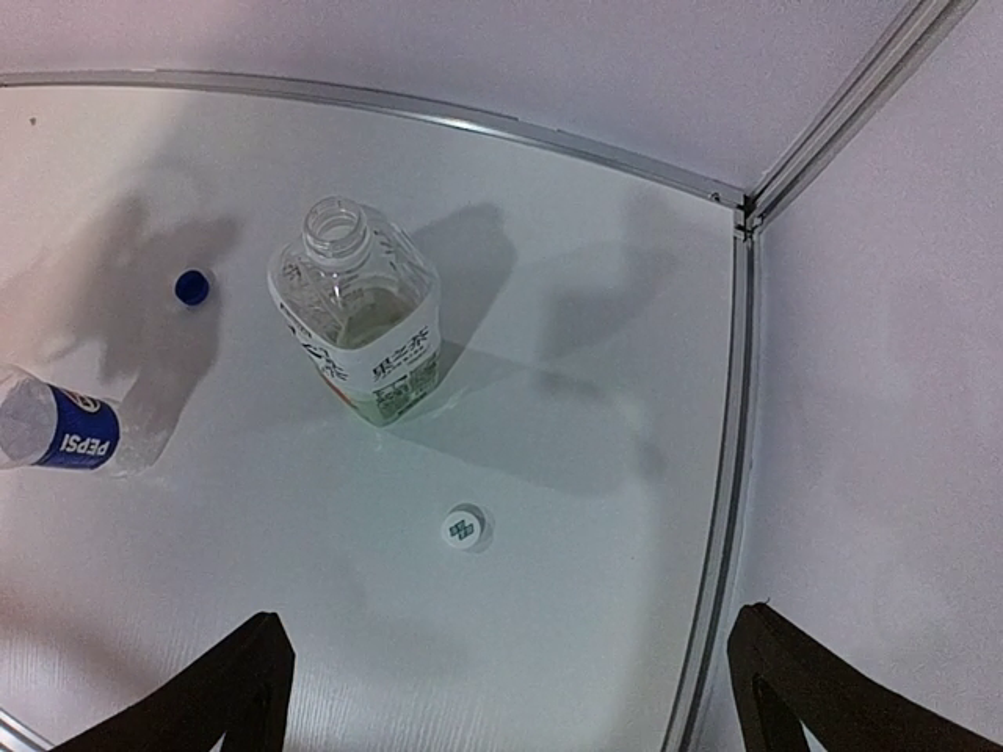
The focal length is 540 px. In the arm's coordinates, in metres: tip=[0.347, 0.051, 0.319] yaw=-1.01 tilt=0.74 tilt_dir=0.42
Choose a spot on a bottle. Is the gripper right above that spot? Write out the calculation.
Bottle: pixel (353, 289)
Going straight down, the gripper lands at: (457, 566)
Offset right in the picture ≈ -0.055 m
Offset up in the picture ≈ 0.133 m
Picture right, in the arm's axes = (cos(yaw), sin(yaw)) = (cos(-1.01), sin(-1.01)) = (0.532, -0.847)
Picture up, in the arm's axes = (-sin(yaw), cos(yaw)) = (0.847, 0.532)
Move = offset right × picture right + offset up × picture up = -0.055 × (0.532, -0.847) + 0.133 × (0.847, 0.532) = (0.083, 0.117) m
Goal = tip + move = (0.347, 0.051) + (0.083, 0.117) = (0.430, 0.168) m
Distance to move = √(0.083² + 0.117²) = 0.143 m
Lined up (within 0.02 m)? 0.143 ≥ 0.02, so no
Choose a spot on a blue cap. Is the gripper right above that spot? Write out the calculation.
Blue cap: pixel (193, 285)
Going straight down, the gripper lands at: (457, 566)
Offset right in the picture ≈ -0.241 m
Offset up in the picture ≈ 0.228 m
Picture right, in the arm's axes = (cos(yaw), sin(yaw)) = (cos(-1.01), sin(-1.01)) = (0.532, -0.847)
Picture up, in the arm's axes = (-sin(yaw), cos(yaw)) = (0.847, 0.532)
Move = offset right × picture right + offset up × picture up = -0.241 × (0.532, -0.847) + 0.228 × (0.847, 0.532) = (0.065, 0.325) m
Goal = tip + move = (0.347, 0.051) + (0.065, 0.325) = (0.412, 0.376) m
Distance to move = √(0.065² + 0.325²) = 0.331 m
Lined up (within 0.02 m)? 0.331 ≥ 0.02, so no
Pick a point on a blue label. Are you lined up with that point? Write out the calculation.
Blue label: pixel (85, 439)
Going straight down, the gripper lands at: (457, 566)
Offset right in the picture ≈ -0.264 m
Offset up in the picture ≈ 0.072 m
Picture right, in the arm's axes = (cos(yaw), sin(yaw)) = (cos(-1.01), sin(-1.01)) = (0.532, -0.847)
Picture up, in the arm's axes = (-sin(yaw), cos(yaw)) = (0.847, 0.532)
Move = offset right × picture right + offset up × picture up = -0.264 × (0.532, -0.847) + 0.072 × (0.847, 0.532) = (-0.079, 0.262) m
Goal = tip + move = (0.347, 0.051) + (-0.079, 0.262) = (0.268, 0.313) m
Distance to move = √((-0.079)² + 0.262²) = 0.274 m
Lined up (within 0.02 m)? 0.274 ≥ 0.02, so no
